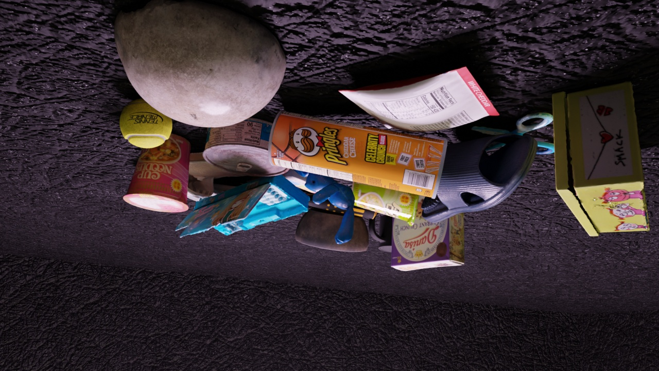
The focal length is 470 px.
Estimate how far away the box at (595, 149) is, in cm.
57.7
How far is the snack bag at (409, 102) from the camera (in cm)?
54.2
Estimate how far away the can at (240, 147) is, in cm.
71.2
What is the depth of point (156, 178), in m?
0.700
